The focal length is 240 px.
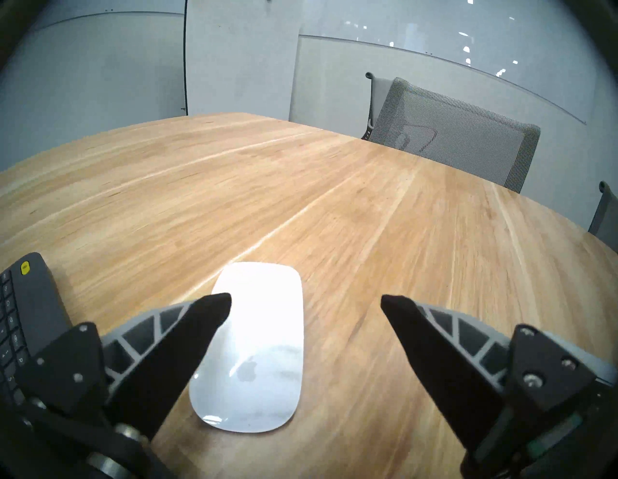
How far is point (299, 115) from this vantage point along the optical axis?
8.549 ft

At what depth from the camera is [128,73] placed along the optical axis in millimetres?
1299

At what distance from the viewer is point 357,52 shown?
6.540 feet

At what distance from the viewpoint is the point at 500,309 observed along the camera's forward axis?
0.187 m

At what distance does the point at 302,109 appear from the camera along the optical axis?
2551 mm

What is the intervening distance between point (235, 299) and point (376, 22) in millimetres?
2614

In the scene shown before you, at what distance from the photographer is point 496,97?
1.576 m

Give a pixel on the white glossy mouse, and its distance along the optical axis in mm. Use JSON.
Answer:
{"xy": [257, 351], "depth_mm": 121}

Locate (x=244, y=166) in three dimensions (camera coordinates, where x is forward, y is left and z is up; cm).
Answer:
(35.5, 9.3, 10.5)

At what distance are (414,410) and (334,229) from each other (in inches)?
6.84

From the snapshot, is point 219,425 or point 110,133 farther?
point 110,133

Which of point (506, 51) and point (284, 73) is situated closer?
point (506, 51)

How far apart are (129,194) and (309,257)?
0.220m

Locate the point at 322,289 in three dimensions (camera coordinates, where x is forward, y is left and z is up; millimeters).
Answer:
(181, -13, -42)

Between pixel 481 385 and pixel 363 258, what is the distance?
0.169 metres

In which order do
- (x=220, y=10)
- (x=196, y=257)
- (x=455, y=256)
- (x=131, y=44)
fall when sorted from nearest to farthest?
(x=196, y=257), (x=455, y=256), (x=131, y=44), (x=220, y=10)

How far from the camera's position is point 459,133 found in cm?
61.5

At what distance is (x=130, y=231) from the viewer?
199 millimetres
